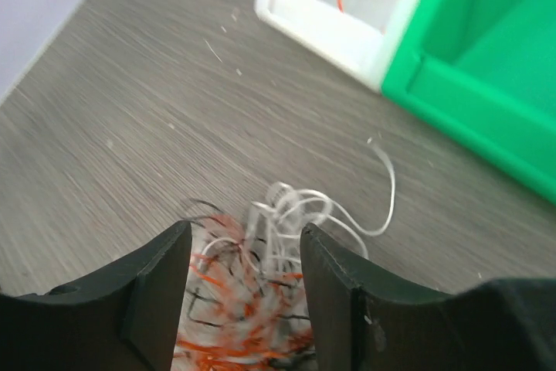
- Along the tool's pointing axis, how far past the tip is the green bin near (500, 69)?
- ~97 millimeters
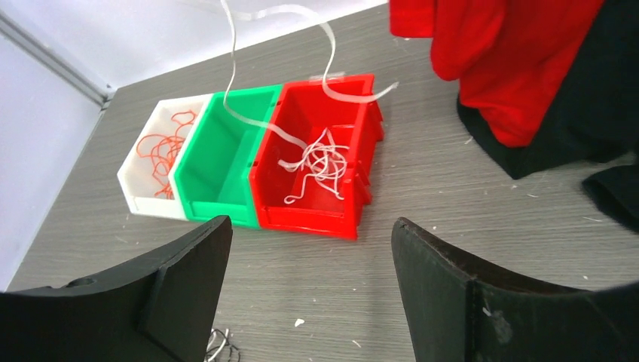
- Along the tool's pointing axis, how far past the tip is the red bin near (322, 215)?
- ~111 millimeters
